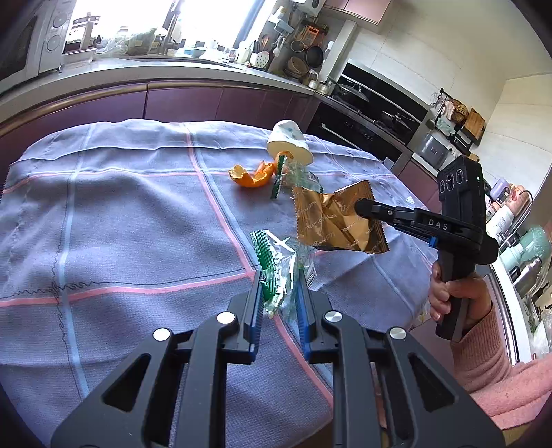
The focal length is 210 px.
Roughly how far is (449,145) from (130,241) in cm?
246.9

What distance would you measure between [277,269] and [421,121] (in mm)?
2139

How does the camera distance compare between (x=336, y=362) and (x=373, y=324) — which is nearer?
(x=336, y=362)

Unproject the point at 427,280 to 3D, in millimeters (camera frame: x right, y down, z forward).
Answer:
(240, 93, 271)

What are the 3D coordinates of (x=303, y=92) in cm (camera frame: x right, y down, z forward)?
(17.6, -90.9, 127.6)

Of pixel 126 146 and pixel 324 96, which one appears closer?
pixel 126 146

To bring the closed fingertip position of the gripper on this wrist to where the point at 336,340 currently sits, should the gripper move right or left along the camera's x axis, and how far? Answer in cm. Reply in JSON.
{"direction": "right", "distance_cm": 2.2}

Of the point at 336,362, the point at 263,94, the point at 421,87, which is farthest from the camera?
the point at 421,87

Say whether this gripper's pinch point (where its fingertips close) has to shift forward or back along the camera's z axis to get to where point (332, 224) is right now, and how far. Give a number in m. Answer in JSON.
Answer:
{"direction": "forward", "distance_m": 0.081}

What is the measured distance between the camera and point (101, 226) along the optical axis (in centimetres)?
13.2

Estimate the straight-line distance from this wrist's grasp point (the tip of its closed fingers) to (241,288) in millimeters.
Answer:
41

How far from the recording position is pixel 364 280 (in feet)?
0.720

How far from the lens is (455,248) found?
167 mm

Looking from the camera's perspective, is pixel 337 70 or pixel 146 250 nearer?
pixel 146 250

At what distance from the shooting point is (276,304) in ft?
0.370

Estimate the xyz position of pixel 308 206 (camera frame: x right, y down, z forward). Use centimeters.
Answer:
(2.9, -1.6, 20.4)

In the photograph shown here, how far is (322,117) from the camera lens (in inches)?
58.47

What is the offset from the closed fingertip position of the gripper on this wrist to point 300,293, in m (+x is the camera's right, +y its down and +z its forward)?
(0.011, 0.000, -0.031)

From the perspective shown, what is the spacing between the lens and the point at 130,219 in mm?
152

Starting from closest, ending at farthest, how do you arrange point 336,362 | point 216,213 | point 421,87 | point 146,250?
1. point 336,362
2. point 146,250
3. point 216,213
4. point 421,87

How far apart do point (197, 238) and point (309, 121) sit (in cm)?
161.4

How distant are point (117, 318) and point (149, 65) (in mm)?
586

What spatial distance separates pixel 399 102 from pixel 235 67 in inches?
59.01

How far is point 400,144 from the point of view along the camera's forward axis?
1346mm

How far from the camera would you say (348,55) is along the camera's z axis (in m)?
1.508

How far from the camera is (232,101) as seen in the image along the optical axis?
76.0 cm

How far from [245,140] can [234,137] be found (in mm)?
21
